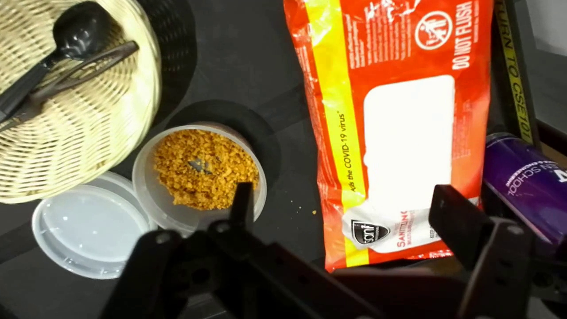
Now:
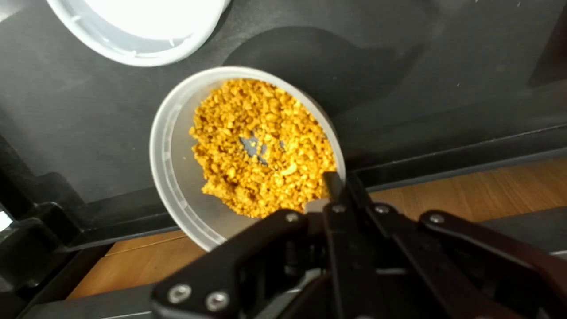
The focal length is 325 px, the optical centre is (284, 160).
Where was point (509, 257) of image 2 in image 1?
on the gripper
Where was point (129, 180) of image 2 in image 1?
out of view
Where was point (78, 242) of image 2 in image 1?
out of view
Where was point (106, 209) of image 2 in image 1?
out of view
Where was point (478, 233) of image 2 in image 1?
on the gripper
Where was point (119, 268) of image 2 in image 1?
out of view
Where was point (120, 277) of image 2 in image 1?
out of view
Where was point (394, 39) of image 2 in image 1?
hidden
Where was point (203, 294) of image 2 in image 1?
on the gripper
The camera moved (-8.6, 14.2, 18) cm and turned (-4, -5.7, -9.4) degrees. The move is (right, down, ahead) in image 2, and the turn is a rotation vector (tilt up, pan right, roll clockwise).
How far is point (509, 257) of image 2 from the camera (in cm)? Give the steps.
Match in image 1: it moves with the camera, so can't triangulate
Depth by eye ≈ 9.9 cm
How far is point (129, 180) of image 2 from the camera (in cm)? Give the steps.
Match in image 1: out of view, so can't triangulate
Depth by eye ≈ 29.9 cm
